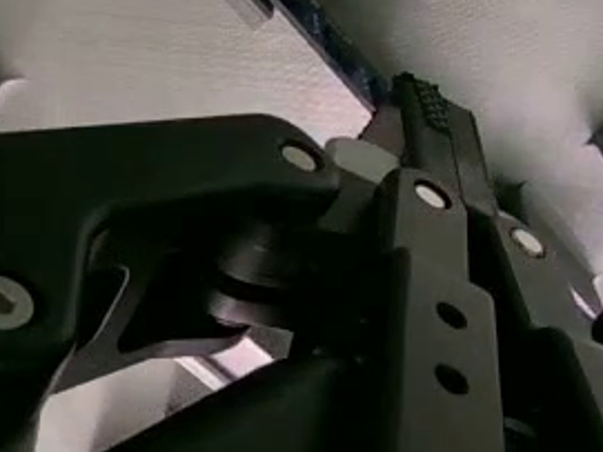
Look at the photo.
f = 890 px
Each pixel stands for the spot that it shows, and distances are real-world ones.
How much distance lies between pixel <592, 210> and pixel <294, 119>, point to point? Roughly 8 cm.
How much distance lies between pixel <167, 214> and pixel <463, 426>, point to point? Roughly 4 cm.
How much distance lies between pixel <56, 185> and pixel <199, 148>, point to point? Roughly 2 cm.
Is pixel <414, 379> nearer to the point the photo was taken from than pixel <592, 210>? Yes.
